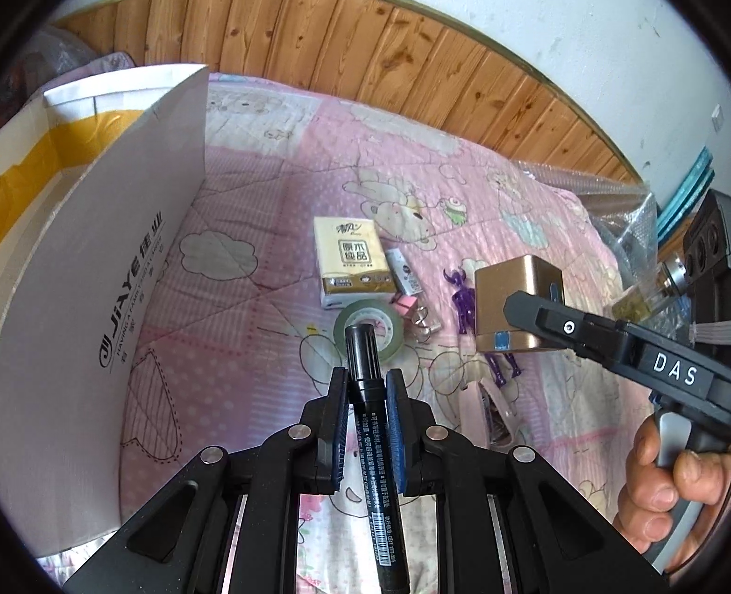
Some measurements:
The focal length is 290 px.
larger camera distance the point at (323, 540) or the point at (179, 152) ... The point at (179, 152).
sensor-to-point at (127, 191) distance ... 102 mm.
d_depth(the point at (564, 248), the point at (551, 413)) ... 201 mm.
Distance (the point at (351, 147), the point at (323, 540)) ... 406 mm.
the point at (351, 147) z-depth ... 344 mm.
